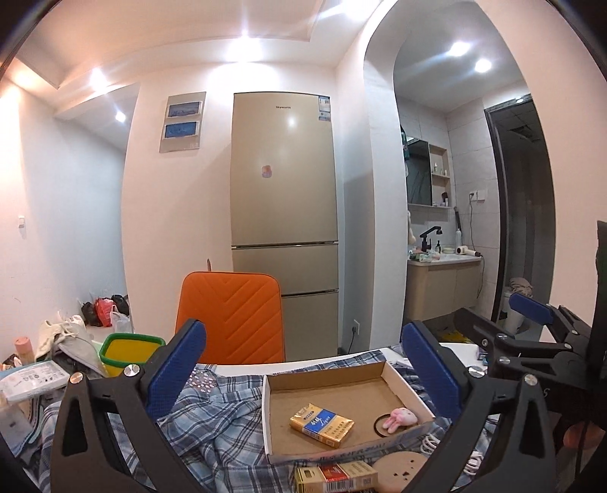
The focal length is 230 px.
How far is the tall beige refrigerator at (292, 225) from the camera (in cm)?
111.3
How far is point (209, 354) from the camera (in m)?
0.657
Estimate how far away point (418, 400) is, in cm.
28.3
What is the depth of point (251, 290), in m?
0.671
